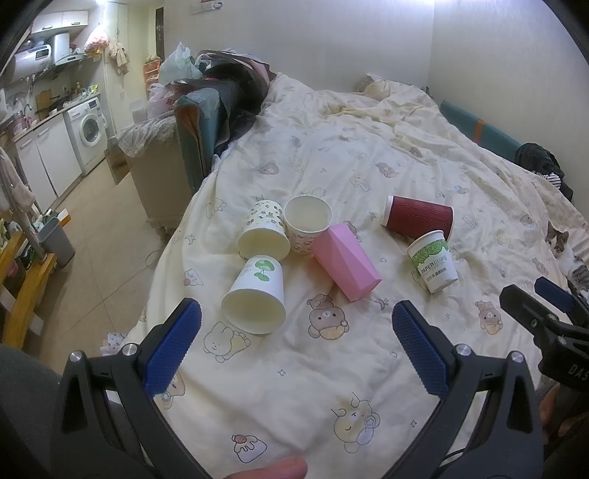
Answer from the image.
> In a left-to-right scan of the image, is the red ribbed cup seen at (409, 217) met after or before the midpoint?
After
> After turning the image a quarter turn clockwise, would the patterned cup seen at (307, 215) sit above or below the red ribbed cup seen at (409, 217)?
Above
